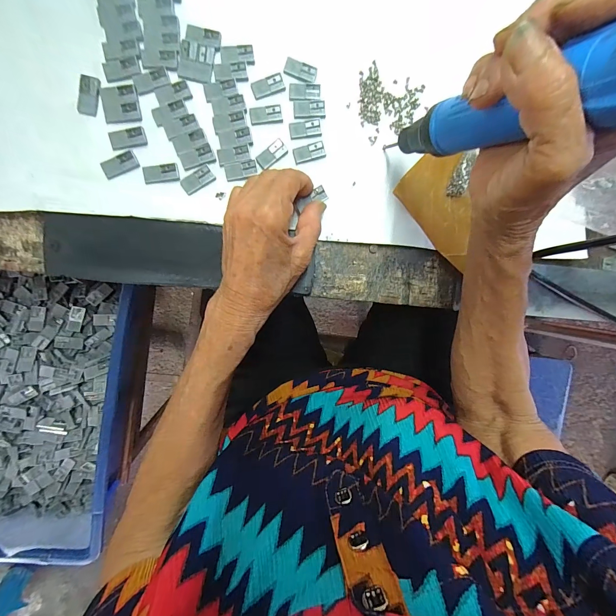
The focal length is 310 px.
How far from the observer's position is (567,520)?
0.164m

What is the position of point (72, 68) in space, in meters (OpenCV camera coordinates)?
(-0.185, -0.188, 0.243)

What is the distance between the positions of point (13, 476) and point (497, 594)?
1.698 ft

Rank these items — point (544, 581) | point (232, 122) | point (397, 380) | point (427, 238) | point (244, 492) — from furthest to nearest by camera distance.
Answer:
1. point (397, 380)
2. point (427, 238)
3. point (232, 122)
4. point (244, 492)
5. point (544, 581)

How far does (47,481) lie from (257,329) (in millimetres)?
387

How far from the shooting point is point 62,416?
377 mm

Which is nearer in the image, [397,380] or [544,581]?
[544,581]

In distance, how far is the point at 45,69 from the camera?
24.2 cm

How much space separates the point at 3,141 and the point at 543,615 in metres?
0.450

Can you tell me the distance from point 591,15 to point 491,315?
0.163 m

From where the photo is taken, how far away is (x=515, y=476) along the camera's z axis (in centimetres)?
20.6

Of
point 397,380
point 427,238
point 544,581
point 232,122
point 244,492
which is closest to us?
point 544,581

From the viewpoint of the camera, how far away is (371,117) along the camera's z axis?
0.276m

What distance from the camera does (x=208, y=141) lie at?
260 millimetres

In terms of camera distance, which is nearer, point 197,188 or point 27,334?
point 197,188

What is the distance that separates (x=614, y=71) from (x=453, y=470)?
0.226m

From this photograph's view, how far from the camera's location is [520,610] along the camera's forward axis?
5.78 inches

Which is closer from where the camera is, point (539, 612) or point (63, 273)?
point (539, 612)

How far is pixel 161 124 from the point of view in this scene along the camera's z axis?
255mm

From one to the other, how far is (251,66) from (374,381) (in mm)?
320

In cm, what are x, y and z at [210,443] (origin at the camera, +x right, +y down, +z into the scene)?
(-7.9, 11.0, 25.2)

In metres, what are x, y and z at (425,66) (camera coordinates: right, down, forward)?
(0.106, -0.218, 0.280)

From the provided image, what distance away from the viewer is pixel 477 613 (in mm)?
133
